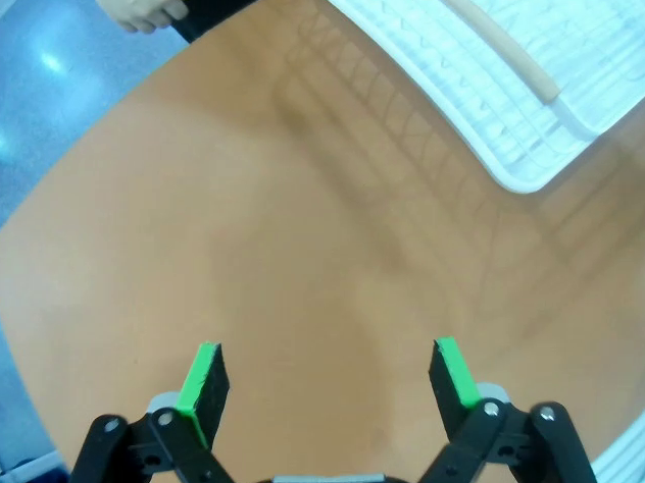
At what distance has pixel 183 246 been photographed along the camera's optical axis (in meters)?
0.317

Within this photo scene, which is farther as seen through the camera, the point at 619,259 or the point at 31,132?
the point at 31,132

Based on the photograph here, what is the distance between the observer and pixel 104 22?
1381 millimetres

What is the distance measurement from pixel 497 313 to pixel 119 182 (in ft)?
1.227

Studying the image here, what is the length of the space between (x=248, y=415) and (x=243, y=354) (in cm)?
5.5

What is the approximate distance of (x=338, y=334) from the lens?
0.956 feet

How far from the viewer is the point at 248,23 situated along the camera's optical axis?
342mm

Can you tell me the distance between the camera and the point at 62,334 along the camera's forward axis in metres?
0.322

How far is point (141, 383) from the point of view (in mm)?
305

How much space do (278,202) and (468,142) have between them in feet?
0.565

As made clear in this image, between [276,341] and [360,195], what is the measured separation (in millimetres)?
140

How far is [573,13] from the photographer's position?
302 millimetres

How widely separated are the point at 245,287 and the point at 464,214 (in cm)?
19.3

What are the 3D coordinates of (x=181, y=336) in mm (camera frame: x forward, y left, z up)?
(306, 126, -85)

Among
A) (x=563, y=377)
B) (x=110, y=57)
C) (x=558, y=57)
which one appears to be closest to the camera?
(x=563, y=377)

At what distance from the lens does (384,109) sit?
0.311 metres

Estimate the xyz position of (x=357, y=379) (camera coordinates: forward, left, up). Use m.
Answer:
(0.285, -0.029, -0.112)

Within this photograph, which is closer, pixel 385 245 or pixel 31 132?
pixel 385 245

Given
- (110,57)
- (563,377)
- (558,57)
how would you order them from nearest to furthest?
(563,377)
(558,57)
(110,57)

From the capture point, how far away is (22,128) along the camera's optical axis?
136.0cm

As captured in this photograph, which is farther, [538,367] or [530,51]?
[530,51]

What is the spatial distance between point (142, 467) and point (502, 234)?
11.64 inches

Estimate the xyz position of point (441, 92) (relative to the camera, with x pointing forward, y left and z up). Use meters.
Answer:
(0.307, -0.108, 0.136)
